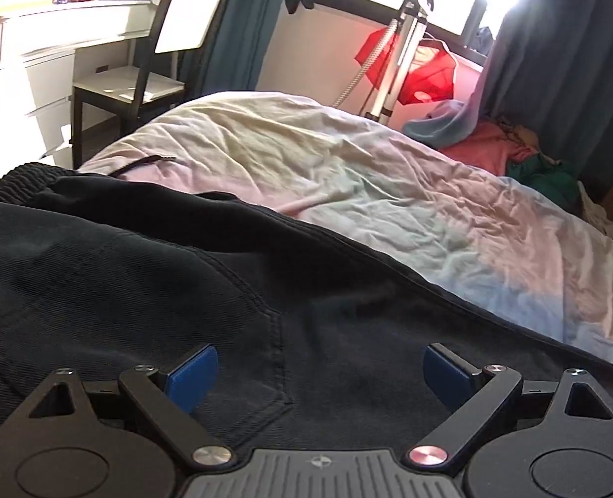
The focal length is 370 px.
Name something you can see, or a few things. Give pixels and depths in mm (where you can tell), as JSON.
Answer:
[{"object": "back pocket", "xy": [239, 361], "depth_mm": 227}, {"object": "white dressing table", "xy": [21, 54]}, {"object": "black trousers", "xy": [130, 272], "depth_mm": 217}, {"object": "drawstring", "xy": [145, 161], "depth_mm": 415}, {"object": "chair", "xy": [190, 10], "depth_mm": 1094}]

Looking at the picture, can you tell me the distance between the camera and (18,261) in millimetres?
172

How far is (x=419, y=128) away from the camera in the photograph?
4.762 ft

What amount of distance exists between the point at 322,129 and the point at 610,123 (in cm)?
182.5

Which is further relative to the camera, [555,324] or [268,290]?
[555,324]

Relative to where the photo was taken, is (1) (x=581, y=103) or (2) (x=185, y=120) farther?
(1) (x=581, y=103)

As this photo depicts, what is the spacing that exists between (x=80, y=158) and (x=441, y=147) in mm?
1576

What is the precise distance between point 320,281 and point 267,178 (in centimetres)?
22.0

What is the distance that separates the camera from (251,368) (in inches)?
8.96

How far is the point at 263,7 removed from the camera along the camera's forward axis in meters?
1.50

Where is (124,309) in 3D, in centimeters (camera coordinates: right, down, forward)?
(-11.1, 3.6, 20.4)

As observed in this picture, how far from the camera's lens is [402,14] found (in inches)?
42.39

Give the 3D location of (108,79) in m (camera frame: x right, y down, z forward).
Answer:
(-0.868, -0.741, 1.323)

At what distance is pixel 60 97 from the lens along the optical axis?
37.45 inches

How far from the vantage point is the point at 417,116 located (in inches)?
57.71

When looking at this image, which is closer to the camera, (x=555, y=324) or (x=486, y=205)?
(x=555, y=324)

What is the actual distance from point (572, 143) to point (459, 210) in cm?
156.1

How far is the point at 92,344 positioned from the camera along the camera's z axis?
18.0cm
